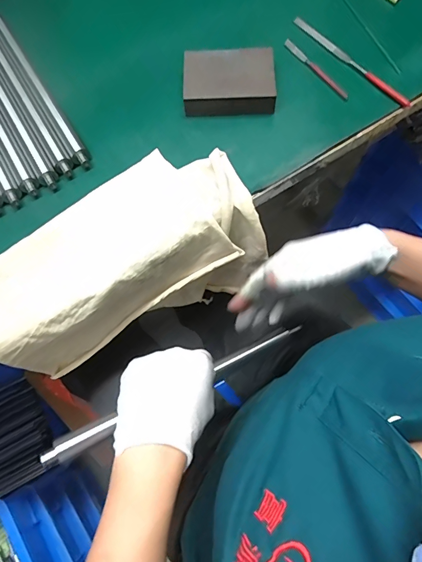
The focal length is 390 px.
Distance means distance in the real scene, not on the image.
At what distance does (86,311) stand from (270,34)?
1.318ft

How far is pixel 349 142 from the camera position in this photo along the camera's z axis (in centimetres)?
40.7

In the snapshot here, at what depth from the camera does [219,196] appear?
37.2 cm

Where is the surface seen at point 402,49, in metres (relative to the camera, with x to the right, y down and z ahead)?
(0.219, -0.265, 0.440)

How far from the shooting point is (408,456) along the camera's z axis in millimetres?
177

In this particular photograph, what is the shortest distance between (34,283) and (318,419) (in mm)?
273

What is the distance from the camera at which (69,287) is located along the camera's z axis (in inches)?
14.01

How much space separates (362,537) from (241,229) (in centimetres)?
28.6

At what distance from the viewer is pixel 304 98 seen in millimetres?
428

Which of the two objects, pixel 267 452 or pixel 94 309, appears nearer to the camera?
pixel 267 452

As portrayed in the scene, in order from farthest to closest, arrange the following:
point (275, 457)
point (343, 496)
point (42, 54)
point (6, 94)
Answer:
point (42, 54) > point (6, 94) > point (275, 457) > point (343, 496)

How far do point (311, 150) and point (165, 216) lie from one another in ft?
0.557

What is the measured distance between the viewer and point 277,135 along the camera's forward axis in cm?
41.1

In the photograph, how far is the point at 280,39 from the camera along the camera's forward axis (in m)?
0.464

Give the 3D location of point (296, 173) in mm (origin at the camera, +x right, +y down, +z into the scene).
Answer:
(87, -110, 394)

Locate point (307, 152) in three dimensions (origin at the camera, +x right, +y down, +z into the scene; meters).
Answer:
(0.101, -0.134, 0.402)

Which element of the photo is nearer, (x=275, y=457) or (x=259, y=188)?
(x=275, y=457)

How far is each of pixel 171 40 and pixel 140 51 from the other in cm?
4.4

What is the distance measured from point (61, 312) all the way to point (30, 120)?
221mm

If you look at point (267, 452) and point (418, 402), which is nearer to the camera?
point (418, 402)

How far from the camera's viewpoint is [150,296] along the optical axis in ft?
1.338

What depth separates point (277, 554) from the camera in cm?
19.3

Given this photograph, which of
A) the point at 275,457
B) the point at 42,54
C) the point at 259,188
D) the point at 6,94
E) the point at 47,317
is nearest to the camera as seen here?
the point at 275,457
